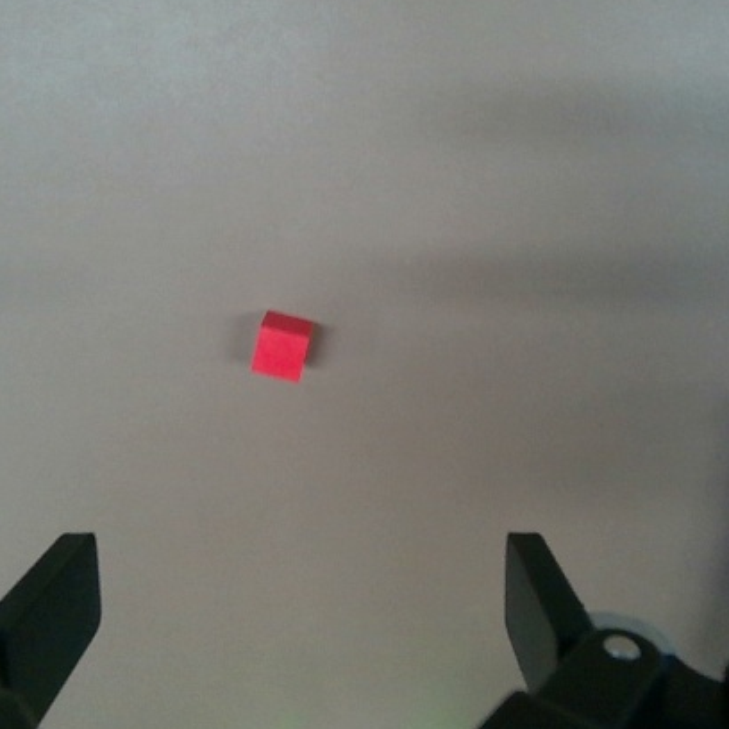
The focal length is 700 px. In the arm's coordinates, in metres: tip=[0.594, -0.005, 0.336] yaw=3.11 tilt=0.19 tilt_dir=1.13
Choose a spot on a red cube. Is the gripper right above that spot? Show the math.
Red cube: pixel (283, 336)
Going straight down, the gripper lands at: (366, 288)
Error right in the picture ≈ -0.056 m
Error up in the picture ≈ -0.030 m
Picture right, in the arm's axes = (cos(yaw), sin(yaw)) = (cos(3.11), sin(3.11)) = (-1.000, 0.032)
Picture up, in the arm's axes = (-sin(yaw), cos(yaw)) = (-0.032, -1.000)
Move = error right * picture right + error up * picture up = -0.056 * (-1.000, 0.032) + (-0.030) * (-0.032, -1.000) = (0.057, 0.028) m
New position = tip + move = (0.594, -0.005) + (0.057, 0.028) = (0.651, 0.023) m
Distance to move = sqrt(0.057^2 + 0.028^2) = 0.064 m
Lined up (within 0.02 m)? 0.064 >= 0.02, so no
